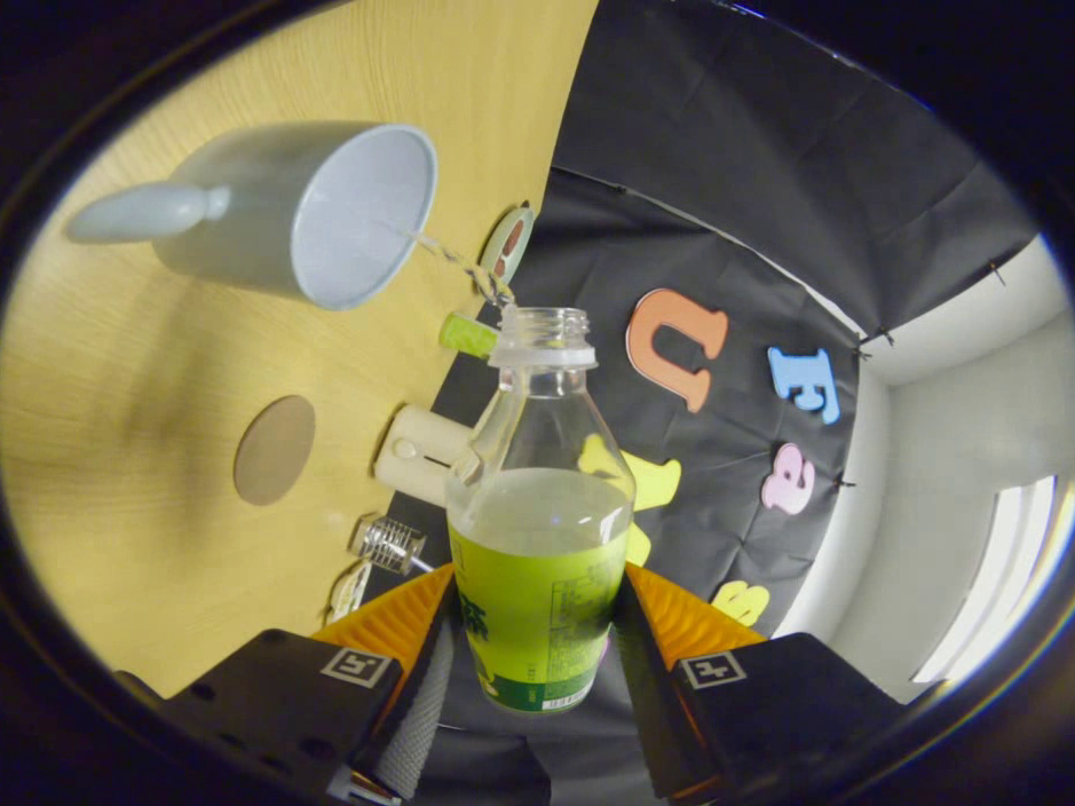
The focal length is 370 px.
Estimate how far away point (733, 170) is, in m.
0.660
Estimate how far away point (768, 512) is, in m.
0.956
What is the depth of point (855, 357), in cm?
105.5
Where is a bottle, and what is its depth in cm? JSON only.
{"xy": [540, 482], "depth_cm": 9.9}
